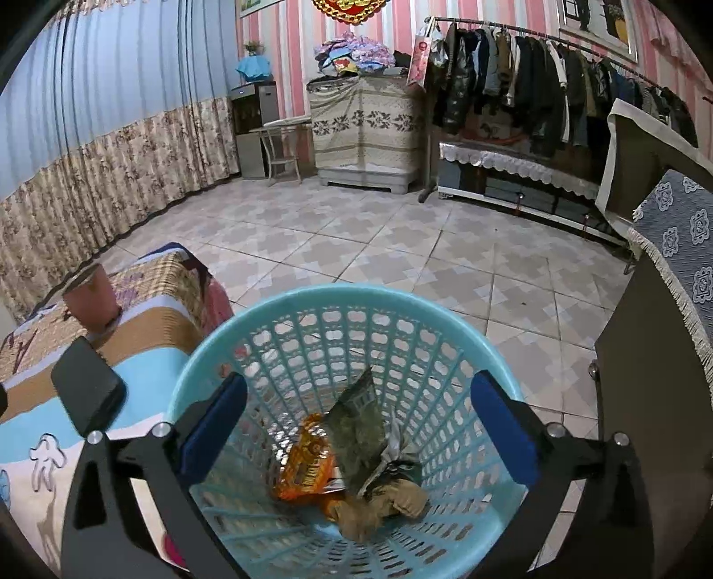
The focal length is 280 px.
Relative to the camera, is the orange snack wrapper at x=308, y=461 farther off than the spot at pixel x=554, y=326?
no
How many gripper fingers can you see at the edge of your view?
Two fingers
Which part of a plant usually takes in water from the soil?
The roots
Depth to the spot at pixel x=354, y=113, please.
roughly 1.584 meters
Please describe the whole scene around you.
My two dark gripper fingers with blue pads are over a light blue, holed basket that has an orange wrapper and other crumpled trash at the bottom. To the left are a striped, patterned cloth with a dark flat object and a reddish-brown cup-like item on it, and long blue and floral curtains behind. At the back of the tiled room, a rack of mostly dark clothes stands against a pink and white striped wall.
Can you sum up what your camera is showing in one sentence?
A light blue plastic basket with some wrappers and crumpled trash in it sits between my gripper's fingers, in a tiled room with clothes hanging at the back.
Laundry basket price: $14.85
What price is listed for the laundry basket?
The laundry basket is listed at $14.85.
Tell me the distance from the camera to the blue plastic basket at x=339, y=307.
roughly 0.252 meters
